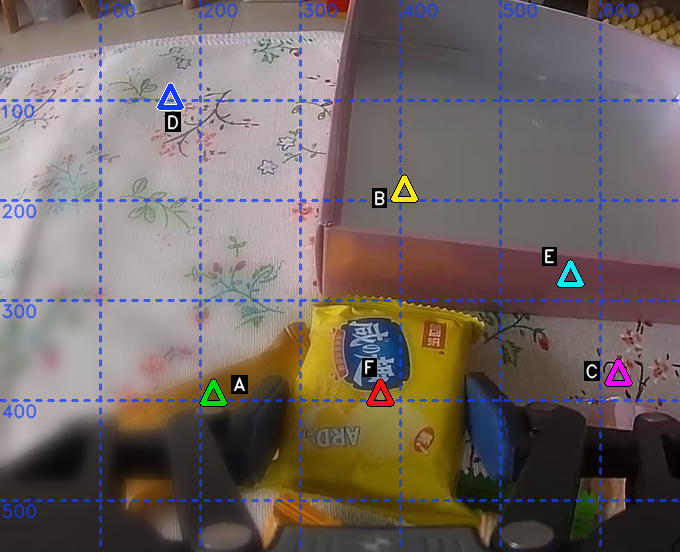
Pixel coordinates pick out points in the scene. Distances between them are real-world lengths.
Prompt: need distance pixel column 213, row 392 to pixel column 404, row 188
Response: 12.9 cm.

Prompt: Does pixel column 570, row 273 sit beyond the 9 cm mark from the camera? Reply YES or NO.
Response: YES.

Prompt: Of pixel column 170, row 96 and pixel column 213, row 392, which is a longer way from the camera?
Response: Pixel column 170, row 96.

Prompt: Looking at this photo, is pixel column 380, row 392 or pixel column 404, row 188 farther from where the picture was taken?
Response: Pixel column 404, row 188.

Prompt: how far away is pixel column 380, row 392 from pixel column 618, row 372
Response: 12.2 cm.

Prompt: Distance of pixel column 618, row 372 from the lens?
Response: 19.2 cm.

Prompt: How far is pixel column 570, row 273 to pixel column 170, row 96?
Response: 22.7 cm.

